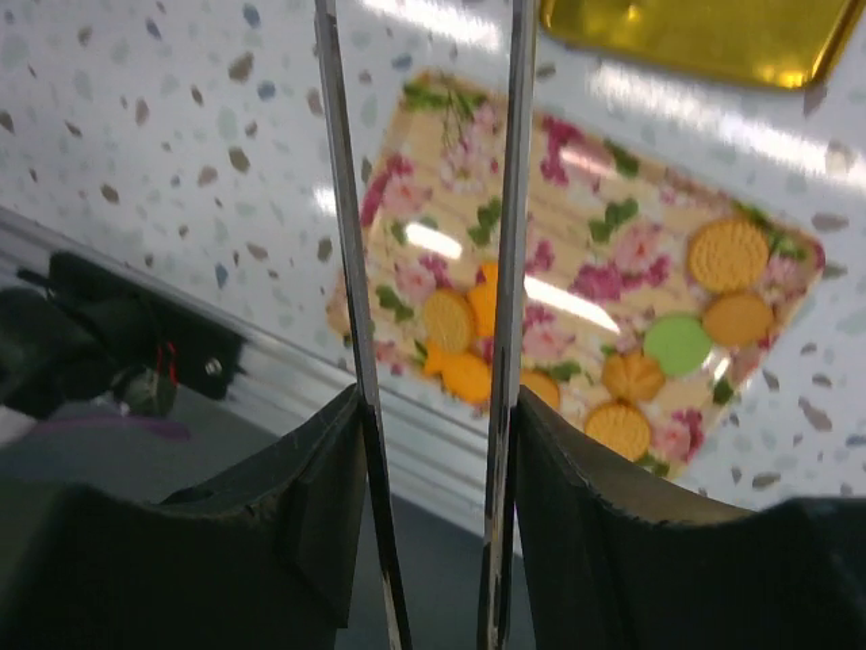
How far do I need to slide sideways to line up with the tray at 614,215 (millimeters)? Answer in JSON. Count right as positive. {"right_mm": 117}
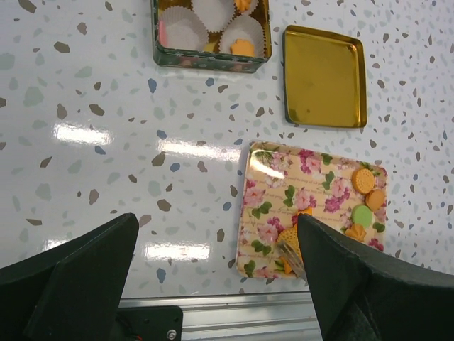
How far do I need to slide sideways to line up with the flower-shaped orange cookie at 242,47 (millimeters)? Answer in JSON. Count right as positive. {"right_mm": 28}
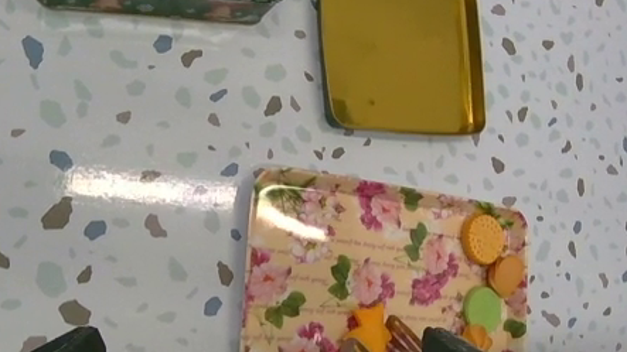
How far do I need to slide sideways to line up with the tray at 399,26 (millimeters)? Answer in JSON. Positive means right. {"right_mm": 111}
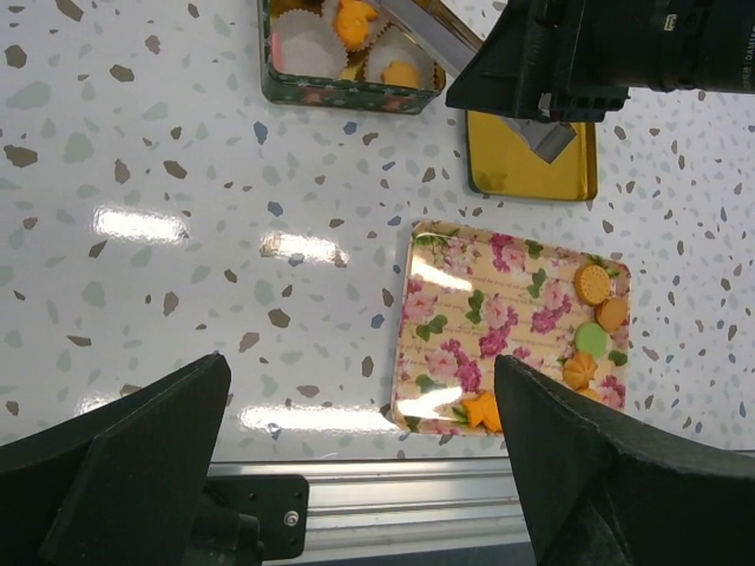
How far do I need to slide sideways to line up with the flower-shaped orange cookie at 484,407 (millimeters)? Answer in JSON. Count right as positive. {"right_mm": 112}
